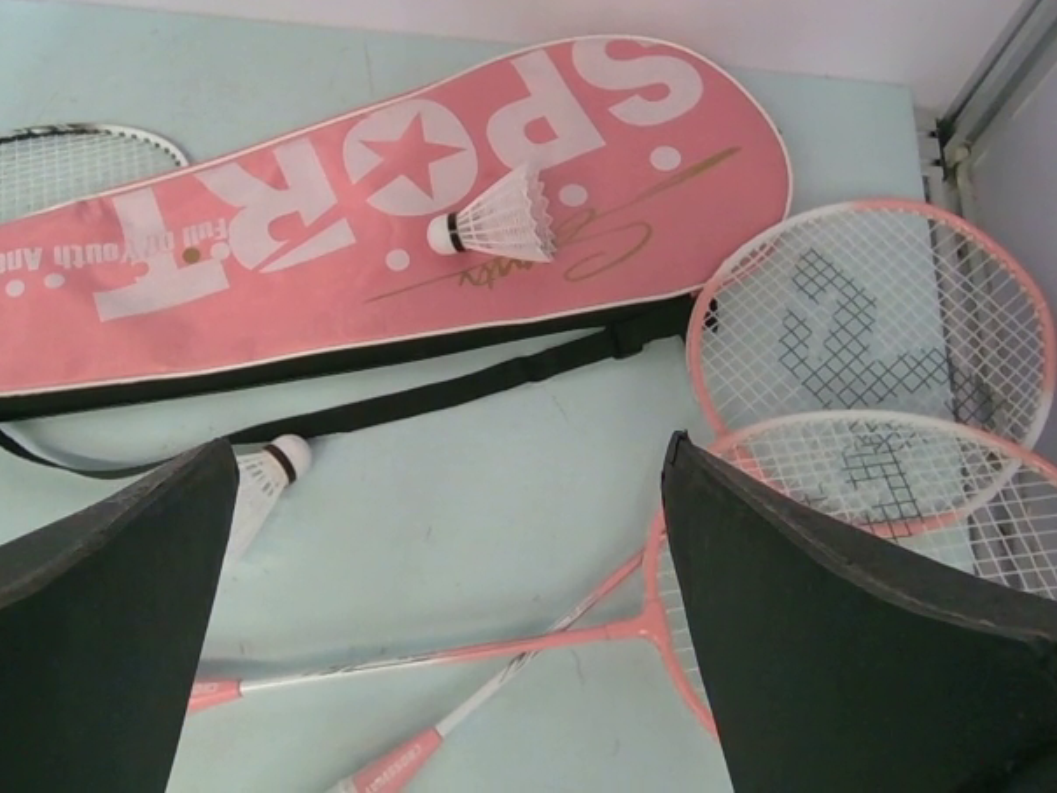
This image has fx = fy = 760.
1. What size is the white-framed racket at <877, 310> along its longest edge? Reply in plain English.
End to end, the white-framed racket at <877, 310> spans about 21.3 cm.
